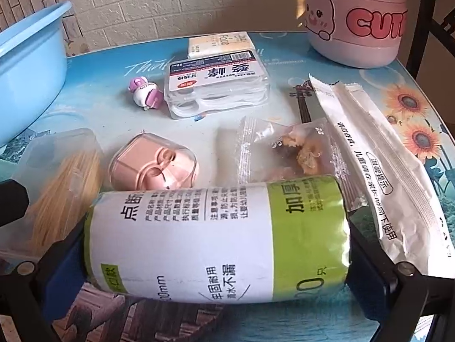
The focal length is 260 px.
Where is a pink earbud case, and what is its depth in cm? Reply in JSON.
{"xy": [153, 168], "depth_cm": 12.6}
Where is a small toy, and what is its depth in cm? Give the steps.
Location: (145, 92)
Edges: (134, 102), (157, 85)
Size in the image = √((157 − 134)² + (102 − 85)²) = 29 px
True size ≈ 2.3 cm
Distance = focal length × true size ÷ size in the image = 260 × 2.3 ÷ 29 = 20.6 cm
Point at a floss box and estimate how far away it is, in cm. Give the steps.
Location: (219, 88)
Edges: (164, 92), (268, 75)
Size in the image = √((268 − 164)² + (92 − 75)²) = 105 px
True size ≈ 7.6 cm
Distance = focal length × true size ÷ size in the image = 260 × 7.6 ÷ 105 = 18.8 cm
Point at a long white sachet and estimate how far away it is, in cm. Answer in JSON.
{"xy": [383, 168], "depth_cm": 12.2}
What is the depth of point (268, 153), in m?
0.156
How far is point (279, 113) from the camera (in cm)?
18.6
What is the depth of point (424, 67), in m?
0.608
